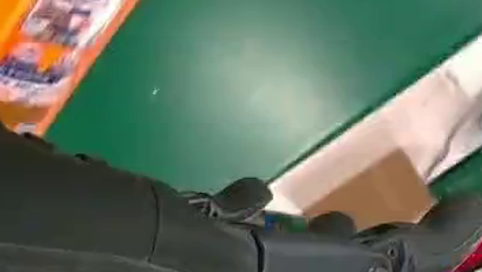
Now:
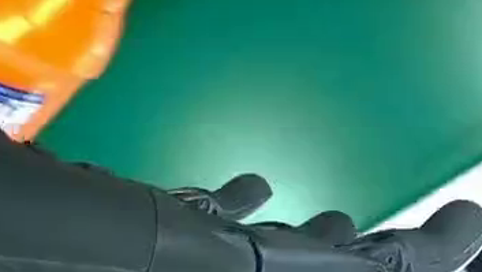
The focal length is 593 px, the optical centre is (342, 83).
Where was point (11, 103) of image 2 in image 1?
out of view
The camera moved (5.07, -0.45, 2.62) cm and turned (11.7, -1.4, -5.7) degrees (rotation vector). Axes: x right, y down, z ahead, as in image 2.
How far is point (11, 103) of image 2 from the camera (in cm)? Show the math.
Same point in image 1: out of view, so can't triangulate
Depth by eye ≈ 30.4 cm
